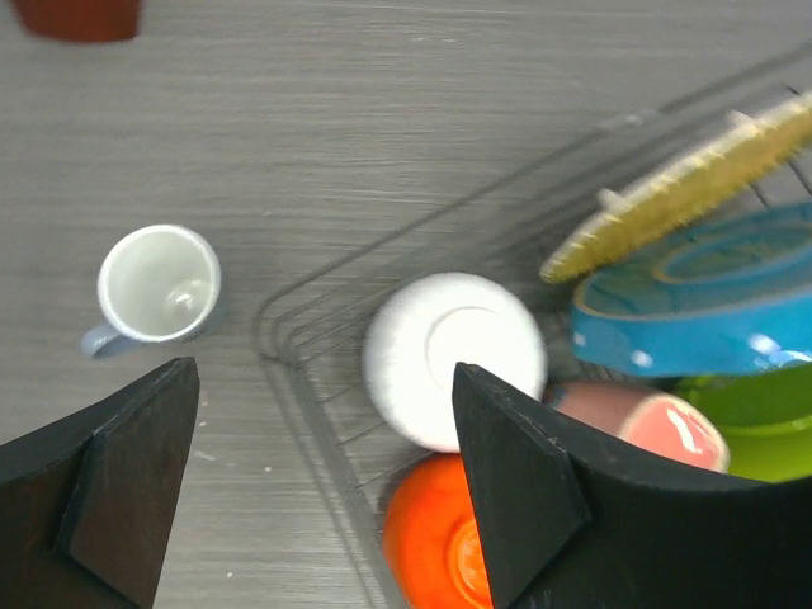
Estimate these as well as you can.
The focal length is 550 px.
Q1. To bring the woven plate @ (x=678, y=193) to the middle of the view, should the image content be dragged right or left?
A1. left

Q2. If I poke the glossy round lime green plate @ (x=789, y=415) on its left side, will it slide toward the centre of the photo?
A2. no

